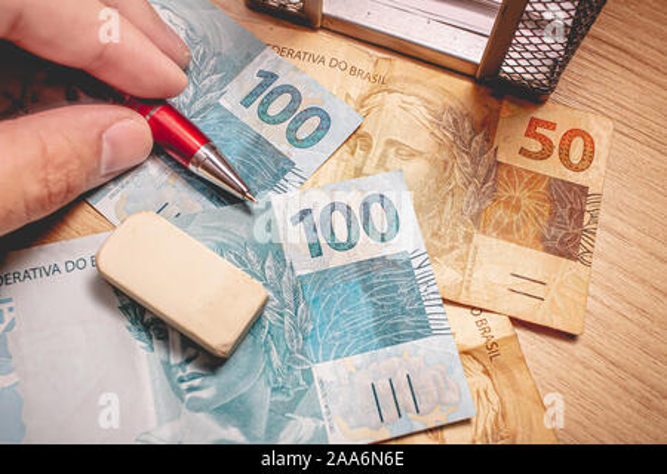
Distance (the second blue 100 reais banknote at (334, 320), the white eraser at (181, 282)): 4.2 cm.
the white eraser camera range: 16.4 cm.
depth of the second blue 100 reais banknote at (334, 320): 17.3 cm.
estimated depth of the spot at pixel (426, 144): 18.5 cm.
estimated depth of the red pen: 17.5 cm.
